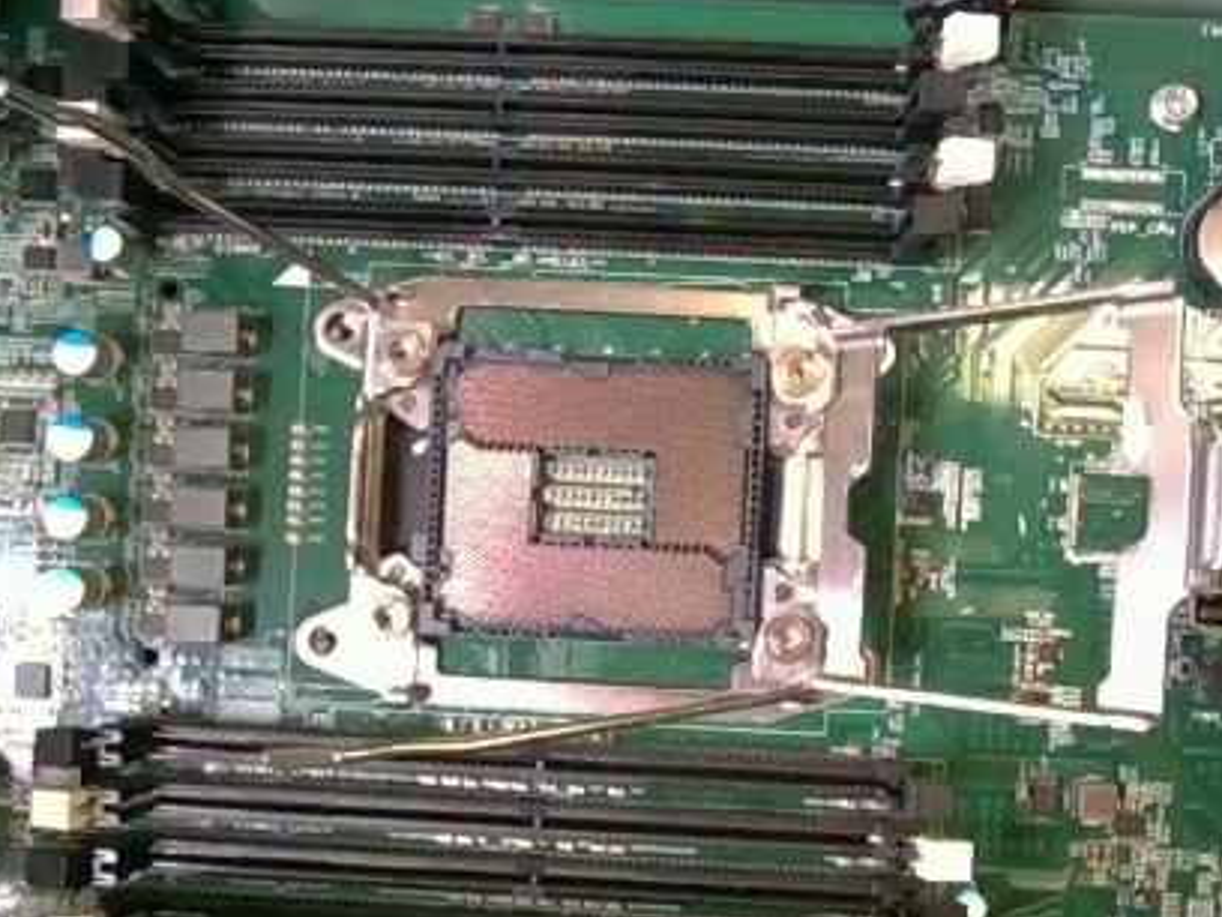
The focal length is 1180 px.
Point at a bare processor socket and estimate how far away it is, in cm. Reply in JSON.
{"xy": [591, 492], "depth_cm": 21.0}
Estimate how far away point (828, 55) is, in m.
0.21
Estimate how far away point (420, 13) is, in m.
0.21
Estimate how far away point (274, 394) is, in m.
0.21
